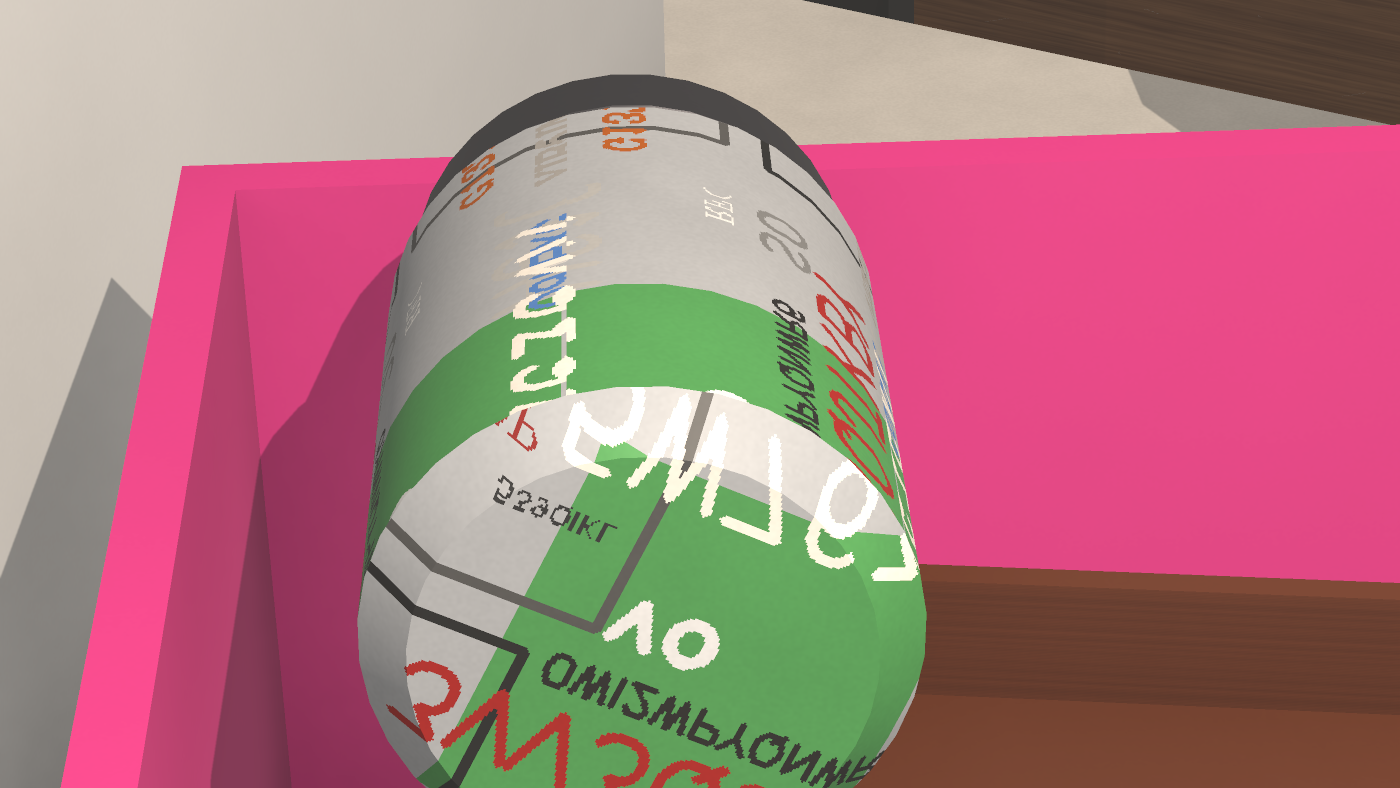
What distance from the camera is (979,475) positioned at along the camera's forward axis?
1.829 feet

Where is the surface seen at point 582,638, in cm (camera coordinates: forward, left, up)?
(41.3, 1.4, -2.9)

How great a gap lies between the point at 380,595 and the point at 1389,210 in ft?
0.641

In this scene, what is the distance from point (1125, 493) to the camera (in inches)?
22.06

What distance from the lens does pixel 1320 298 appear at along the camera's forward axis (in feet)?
1.784

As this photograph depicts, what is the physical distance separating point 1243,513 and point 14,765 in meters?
0.202

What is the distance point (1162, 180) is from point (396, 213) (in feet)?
0.381

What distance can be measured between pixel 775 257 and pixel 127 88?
160 millimetres

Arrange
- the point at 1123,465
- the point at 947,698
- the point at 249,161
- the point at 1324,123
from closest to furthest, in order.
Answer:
the point at 947,698
the point at 1123,465
the point at 249,161
the point at 1324,123

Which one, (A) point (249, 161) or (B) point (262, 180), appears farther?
(A) point (249, 161)

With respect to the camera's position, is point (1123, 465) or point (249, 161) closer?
point (1123, 465)

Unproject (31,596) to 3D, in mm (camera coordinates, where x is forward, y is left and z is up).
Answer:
(562, 107, -32)

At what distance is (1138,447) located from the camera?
1.824ft

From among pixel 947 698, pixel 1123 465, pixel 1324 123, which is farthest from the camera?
pixel 1324 123

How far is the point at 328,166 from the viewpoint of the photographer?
0.533 metres

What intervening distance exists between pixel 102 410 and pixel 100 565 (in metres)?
0.027

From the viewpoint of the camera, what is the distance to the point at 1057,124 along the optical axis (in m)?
0.815

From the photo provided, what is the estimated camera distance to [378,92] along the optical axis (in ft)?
2.159

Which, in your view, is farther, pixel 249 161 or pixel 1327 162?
pixel 249 161

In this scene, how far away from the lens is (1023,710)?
1.644ft

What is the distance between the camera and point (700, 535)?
0.407 metres

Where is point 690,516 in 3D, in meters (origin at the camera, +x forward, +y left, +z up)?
(0.406, 0.001, -0.014)

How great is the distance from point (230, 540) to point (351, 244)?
0.179ft
